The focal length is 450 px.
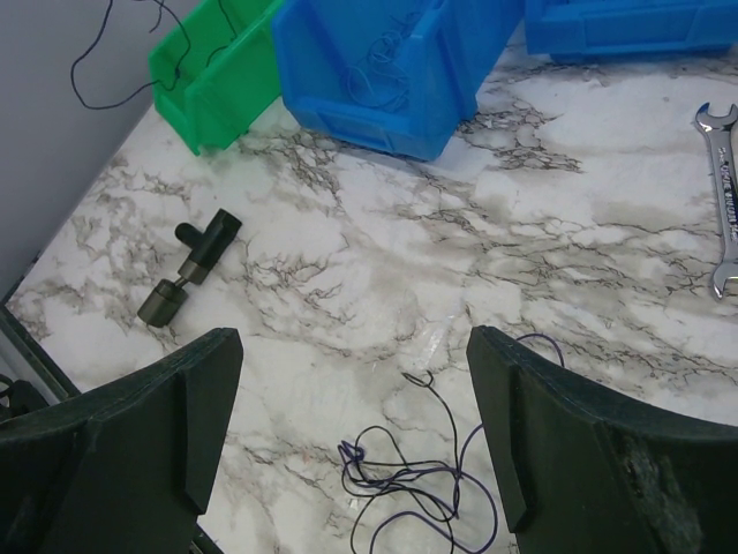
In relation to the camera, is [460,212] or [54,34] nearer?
[460,212]

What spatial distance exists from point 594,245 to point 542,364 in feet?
0.787

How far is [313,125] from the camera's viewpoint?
42.0 cm

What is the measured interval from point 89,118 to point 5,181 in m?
0.131

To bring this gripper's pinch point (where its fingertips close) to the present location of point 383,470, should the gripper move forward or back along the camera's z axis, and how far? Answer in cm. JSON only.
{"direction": "forward", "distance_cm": 15.9}

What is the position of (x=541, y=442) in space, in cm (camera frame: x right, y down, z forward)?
(3.3, 3.2, 8.8)

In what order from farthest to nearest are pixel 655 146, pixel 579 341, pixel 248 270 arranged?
pixel 248 270, pixel 655 146, pixel 579 341

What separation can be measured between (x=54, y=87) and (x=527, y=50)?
22.29 inches

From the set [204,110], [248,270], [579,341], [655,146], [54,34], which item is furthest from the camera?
[54,34]

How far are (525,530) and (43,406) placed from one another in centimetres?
51.9

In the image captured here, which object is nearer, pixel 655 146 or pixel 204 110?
pixel 655 146

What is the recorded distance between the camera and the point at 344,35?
1.380 feet

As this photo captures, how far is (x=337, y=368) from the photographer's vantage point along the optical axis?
351 mm

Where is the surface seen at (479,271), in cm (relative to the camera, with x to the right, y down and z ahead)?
(8.0, -0.6, 33.7)

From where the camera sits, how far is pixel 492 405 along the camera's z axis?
0.123 metres

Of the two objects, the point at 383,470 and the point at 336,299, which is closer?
the point at 383,470

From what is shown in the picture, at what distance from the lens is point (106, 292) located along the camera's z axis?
49.2 centimetres

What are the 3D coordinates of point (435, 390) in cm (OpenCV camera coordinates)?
(4.4, 7.7, 31.6)

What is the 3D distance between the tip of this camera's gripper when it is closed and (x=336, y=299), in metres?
0.228

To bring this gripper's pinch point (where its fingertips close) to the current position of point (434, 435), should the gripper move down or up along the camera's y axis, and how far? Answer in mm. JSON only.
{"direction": "down", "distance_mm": 85}

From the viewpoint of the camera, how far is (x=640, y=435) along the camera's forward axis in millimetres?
60

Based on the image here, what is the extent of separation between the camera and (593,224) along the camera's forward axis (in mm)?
318

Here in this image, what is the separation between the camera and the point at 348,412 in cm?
33.4

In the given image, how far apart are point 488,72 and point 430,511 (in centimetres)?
35.8

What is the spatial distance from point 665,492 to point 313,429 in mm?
311

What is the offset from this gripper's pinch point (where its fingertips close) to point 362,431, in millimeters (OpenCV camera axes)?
(-1, 89, 175)

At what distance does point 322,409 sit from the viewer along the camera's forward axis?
343mm
